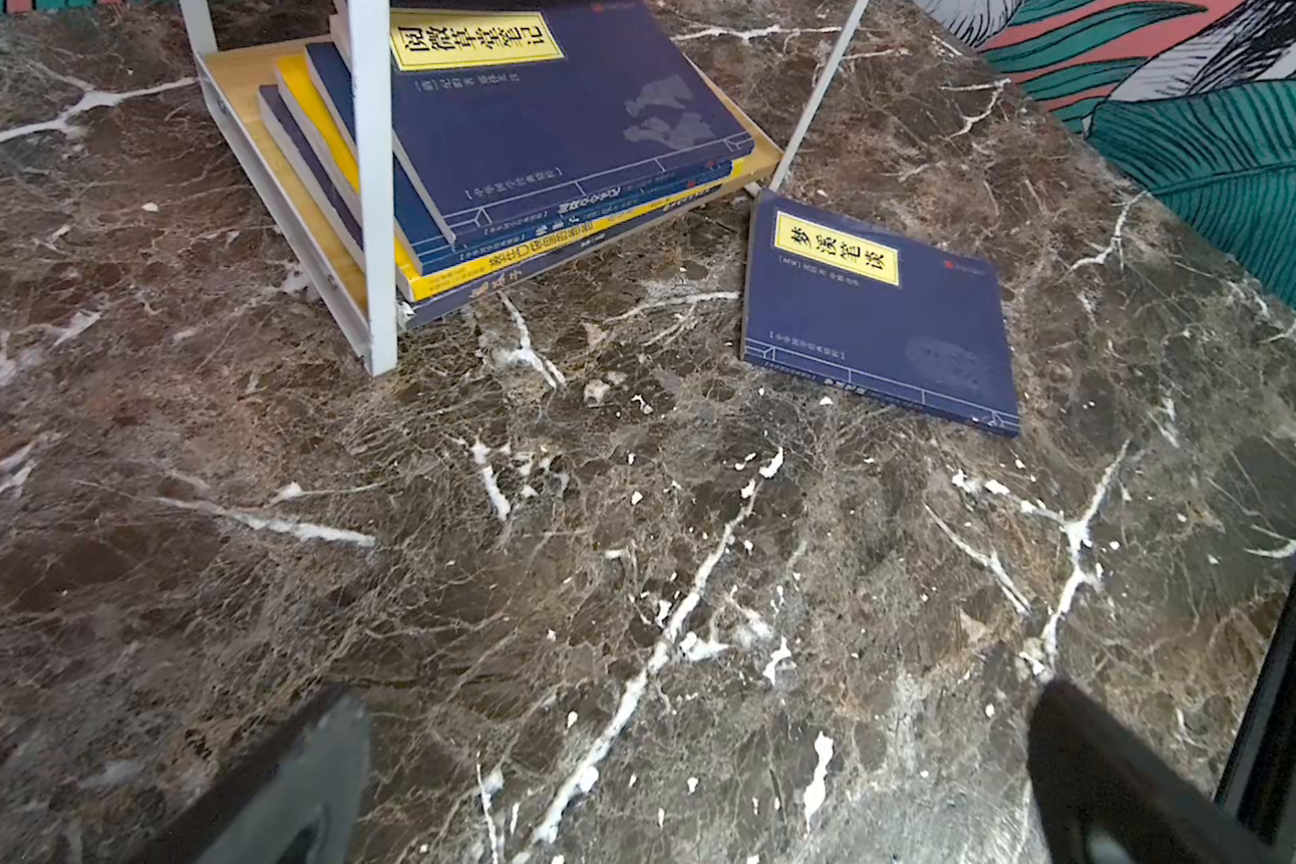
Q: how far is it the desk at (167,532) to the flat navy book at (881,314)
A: Around 0.386 m, point to point.
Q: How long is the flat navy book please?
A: Maybe 0.188 m.
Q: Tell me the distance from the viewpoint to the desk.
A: 0.268 m.
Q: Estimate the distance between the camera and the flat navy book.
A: Its depth is about 0.445 m.
